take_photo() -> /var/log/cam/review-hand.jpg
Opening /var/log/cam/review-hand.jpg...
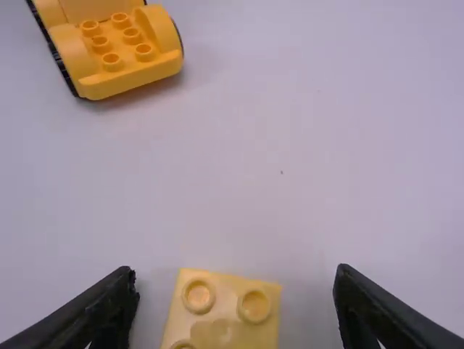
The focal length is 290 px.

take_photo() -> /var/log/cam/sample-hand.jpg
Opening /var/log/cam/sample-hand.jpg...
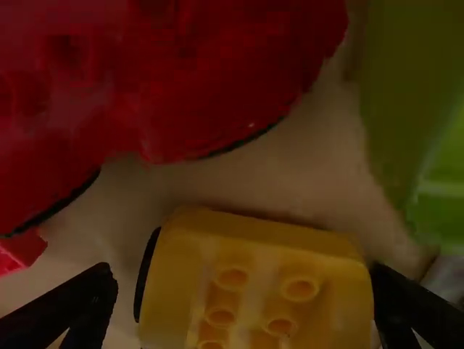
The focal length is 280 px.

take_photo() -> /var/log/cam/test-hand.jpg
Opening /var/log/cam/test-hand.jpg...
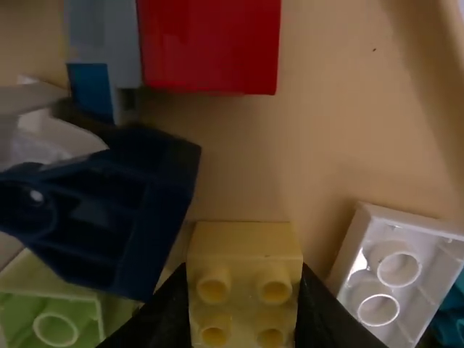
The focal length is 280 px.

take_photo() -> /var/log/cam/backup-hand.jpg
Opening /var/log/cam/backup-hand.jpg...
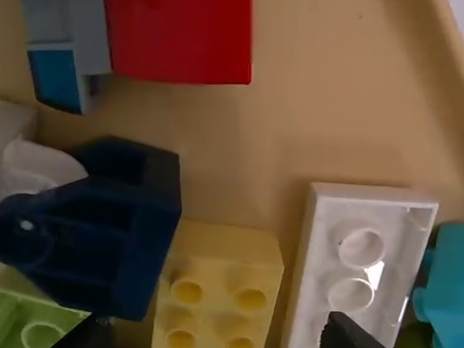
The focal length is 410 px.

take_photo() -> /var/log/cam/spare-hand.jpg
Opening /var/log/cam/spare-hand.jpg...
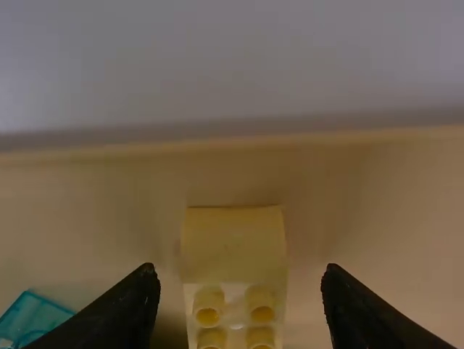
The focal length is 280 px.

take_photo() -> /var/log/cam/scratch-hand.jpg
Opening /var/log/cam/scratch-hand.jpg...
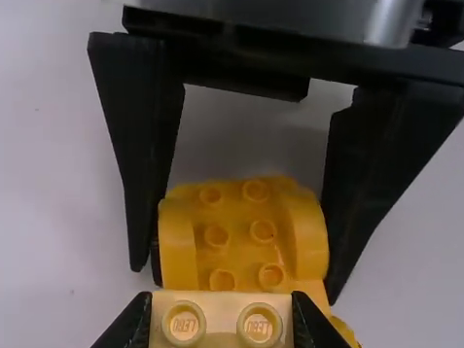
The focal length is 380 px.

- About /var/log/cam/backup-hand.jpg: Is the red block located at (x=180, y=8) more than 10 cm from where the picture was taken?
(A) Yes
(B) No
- (B) No
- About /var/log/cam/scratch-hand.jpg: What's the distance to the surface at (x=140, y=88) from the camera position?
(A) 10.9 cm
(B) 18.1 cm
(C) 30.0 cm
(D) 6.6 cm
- (A) 10.9 cm
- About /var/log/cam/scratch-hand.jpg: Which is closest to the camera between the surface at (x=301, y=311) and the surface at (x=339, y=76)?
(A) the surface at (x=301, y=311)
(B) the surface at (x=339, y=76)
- (A) the surface at (x=301, y=311)
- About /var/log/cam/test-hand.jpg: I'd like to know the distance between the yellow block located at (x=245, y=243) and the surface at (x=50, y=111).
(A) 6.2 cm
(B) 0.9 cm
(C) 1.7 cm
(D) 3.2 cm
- (A) 6.2 cm
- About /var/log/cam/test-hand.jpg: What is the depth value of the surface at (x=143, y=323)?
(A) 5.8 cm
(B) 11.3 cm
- (A) 5.8 cm
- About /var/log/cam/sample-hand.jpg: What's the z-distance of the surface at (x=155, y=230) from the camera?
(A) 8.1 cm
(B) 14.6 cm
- (A) 8.1 cm
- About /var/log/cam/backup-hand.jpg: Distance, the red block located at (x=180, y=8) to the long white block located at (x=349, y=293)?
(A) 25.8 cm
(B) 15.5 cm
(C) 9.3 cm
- (C) 9.3 cm
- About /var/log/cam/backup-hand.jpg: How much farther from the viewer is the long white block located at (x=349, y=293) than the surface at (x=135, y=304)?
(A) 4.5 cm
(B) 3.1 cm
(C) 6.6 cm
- (B) 3.1 cm
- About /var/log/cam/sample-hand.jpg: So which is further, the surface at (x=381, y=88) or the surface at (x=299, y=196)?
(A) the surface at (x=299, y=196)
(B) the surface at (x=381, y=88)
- (A) the surface at (x=299, y=196)
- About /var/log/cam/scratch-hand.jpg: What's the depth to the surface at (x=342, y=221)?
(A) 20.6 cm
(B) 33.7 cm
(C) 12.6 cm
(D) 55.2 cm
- (C) 12.6 cm
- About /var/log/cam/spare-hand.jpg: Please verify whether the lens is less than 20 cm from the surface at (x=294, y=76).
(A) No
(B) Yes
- (B) Yes
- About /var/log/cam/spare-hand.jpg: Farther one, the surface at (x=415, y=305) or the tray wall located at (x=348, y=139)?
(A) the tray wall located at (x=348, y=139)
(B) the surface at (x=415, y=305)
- (B) the surface at (x=415, y=305)
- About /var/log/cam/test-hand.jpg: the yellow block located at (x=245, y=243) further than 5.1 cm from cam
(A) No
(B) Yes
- (B) Yes
